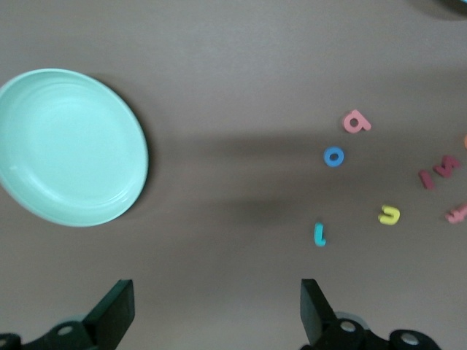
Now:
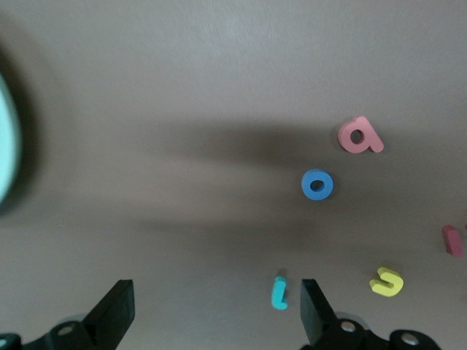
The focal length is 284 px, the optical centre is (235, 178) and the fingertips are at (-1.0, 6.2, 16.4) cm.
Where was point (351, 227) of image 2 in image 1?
[359, 181]
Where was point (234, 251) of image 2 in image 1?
[285, 210]
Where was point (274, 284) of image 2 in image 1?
[314, 228]
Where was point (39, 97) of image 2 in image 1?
[153, 129]
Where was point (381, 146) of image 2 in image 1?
[369, 126]
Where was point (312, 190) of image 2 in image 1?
[331, 161]
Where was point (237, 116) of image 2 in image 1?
[278, 122]
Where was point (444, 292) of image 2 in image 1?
[428, 215]
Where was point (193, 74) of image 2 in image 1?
[248, 101]
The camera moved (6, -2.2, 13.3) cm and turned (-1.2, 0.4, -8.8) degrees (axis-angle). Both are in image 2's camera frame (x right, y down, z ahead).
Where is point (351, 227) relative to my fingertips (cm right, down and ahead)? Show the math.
Same point in image 1: (359, 181)
Lens distortion: small
Corrected for the turn = (359, 181) rotated by (1.2, -0.4, 8.8) degrees = (355, 194)
Parallax in y = 194 - 227 = -33 px
Pixels from centre = 194 - 178 = 16 px
Depth = (focal length * move down - pixels from centre * move ahead) / parallax = (284 * (-2.2) - 16 * 13.3) / (-33) = (-624.8 - 212.8) / (-33) = -837.6 / (-33) = 25.4 cm
Right of the camera = (x - centre x) * depth / focal length = (351 - 235) * 25.4 / 284 = 10.4 cm
Down from the camera = (y - centre y) * depth / focal length = (227 - 178) * 25.4 / 284 = 4.4 cm
Offset = (right, down, depth) - fingertips = (10.4, 4.4, 25.4) - (-1.0, 6.2, 16.4) = (11.4, -1.8, 9.0) cm
Is that point where the fingertips would close? no
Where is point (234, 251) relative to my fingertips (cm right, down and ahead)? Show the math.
Same point in image 1: (285, 210)
Lens distortion: small
Corrected for the turn = (285, 210) rotated by (1.2, -0.4, 8.8) degrees = (278, 211)
Parallax in x = 278 - 234 = 44 px
Pixels from centre = 278 - 235 = 43 px
Depth = (focal length * move right - pixels from centre * move ahead) / parallax = (284 * 6 - 43 * 13.3) / 44 = (1704 - 571.9) / 44 = 1132.1 / 44 = 25.7 cm
Right of the camera = (x - centre x) * depth / focal length = (234 - 235) * 25.7 / 284 = -0.1 cm
Down from the camera = (y - centre y) * depth / focal length = (251 - 178) * 25.7 / 284 = 6.6 cm
Offset = (right, down, depth) - fingertips = (-0.1, 6.6, 25.7) - (-1.0, 6.2, 16.4) = (0.9, 0.4, 9.3) cm
Is that point where the fingertips would close? no
